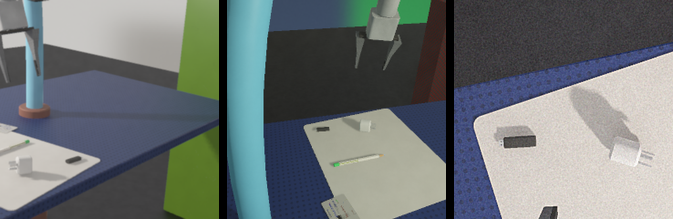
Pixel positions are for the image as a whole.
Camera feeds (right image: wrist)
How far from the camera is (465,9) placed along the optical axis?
1.299 m

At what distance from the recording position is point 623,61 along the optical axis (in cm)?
35.0

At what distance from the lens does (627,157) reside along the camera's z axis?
31.0 cm

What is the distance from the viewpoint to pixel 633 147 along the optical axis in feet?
1.019

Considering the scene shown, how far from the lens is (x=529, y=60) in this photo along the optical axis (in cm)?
124.4

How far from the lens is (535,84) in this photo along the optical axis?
0.371 meters
